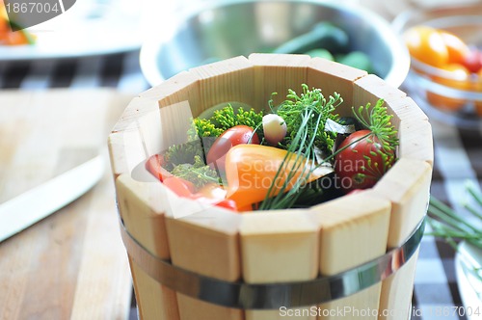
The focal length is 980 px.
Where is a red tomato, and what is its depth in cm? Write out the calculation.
Pixel: (361, 161)
Edges: (343, 188), (376, 137)
Size in pixels = √((376 - 343)² + (188 - 137)²) = 61 px
Real size ≈ 4.5 cm
Depth = focal length × real size / size in pixels = 980 × 4.5 / 61 = 72.3 cm
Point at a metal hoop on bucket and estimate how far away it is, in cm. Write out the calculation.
Pixel: (280, 289)
Edges: (152, 278), (410, 257)
Size in pixels = √((410 - 152)² + (278 - 257)²) = 259 px
Real size ≈ 17.5 cm
Depth = focal length × real size / size in pixels = 980 × 17.5 / 259 = 66.2 cm
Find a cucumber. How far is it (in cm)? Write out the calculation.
Pixel: (316, 40)
Edges: (273, 50), (347, 35)
Size in pixels = √((347 - 273)² + (50 - 35)²) = 76 px
Real size ≈ 8.8 cm
Depth = focal length × real size / size in pixels = 980 × 8.8 / 76 = 113.5 cm
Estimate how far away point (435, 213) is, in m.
0.96
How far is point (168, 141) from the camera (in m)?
0.77
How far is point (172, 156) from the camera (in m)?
0.75
